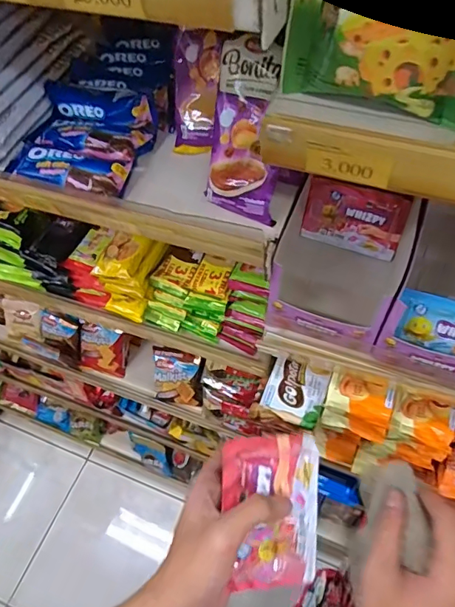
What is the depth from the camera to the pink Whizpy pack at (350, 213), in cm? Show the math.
Edges: (304, 207), (403, 230)
True size across the line of sight ≈ 11.4 cm
Apparent size = √((403 − 304)² + (230 − 207)²) = 102 px
Focal length ≈ 470 px
Distance from the camera = focal length × true size ÷ apparent size = 470 × 11.4 ÷ 102 = 52.5 cm
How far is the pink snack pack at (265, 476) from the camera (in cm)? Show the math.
Edges: (269, 435), (269, 590)
True size across the line of sight ≈ 11.2 cm
Apparent size = 590 − 435 = 155 px
Distance from the camera = focal length × true size ÷ apparent size = 470 × 11.2 ÷ 155 = 34.0 cm
